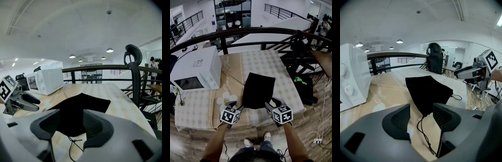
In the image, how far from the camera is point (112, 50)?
3.241 metres

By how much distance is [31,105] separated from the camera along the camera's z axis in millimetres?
127

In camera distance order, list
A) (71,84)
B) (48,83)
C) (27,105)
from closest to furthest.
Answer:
(27,105) → (48,83) → (71,84)

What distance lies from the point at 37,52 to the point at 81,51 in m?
4.067

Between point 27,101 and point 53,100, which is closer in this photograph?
point 27,101

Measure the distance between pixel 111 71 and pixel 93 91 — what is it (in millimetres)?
6909

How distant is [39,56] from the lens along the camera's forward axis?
7.985ft

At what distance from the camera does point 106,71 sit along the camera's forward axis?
6.698 metres

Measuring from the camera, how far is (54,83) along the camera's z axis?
478 mm

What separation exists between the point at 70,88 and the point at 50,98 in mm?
266

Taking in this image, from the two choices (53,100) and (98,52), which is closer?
(53,100)

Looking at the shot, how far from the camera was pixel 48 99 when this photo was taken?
35.8cm

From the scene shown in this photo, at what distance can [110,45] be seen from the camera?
3.813 metres

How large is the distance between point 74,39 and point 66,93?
158.39 inches

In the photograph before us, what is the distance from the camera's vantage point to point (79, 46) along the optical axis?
3934mm

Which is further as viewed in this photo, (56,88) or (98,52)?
(98,52)

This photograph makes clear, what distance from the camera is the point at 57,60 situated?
4.025 metres

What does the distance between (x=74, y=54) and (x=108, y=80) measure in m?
5.433

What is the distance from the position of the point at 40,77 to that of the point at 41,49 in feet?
11.553

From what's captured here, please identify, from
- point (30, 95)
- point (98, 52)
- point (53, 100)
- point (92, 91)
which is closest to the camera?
point (30, 95)

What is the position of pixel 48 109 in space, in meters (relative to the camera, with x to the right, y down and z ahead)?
(-0.197, 0.172, 0.245)

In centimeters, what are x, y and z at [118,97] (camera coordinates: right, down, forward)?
(28.3, 11.7, 34.3)

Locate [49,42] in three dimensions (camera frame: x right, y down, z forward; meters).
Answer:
(-2.059, -2.754, 2.659)
